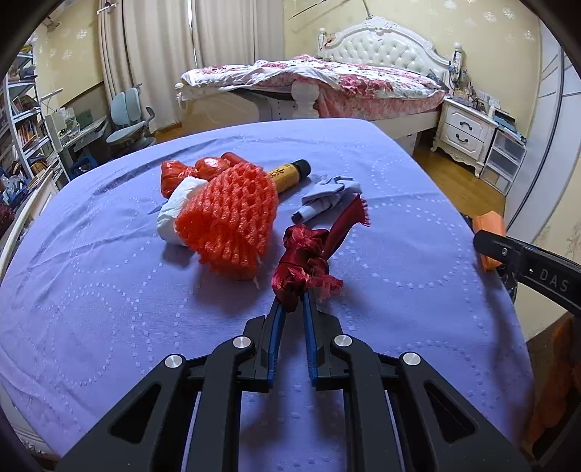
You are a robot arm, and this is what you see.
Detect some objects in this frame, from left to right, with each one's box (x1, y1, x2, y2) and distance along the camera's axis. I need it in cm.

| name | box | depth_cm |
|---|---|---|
| blue office chair | [106, 88, 157, 152] | 149.7 |
| white crumpled tissue | [157, 176, 208, 247] | 16.8 |
| red plastic bag | [161, 161, 197, 199] | 19.0 |
| orange foam fruit net | [175, 162, 278, 279] | 12.4 |
| red plastic bag | [195, 157, 231, 181] | 20.3 |
| yellow tube | [268, 159, 311, 194] | 20.4 |
| grayish blue cloth | [292, 176, 362, 224] | 17.8 |

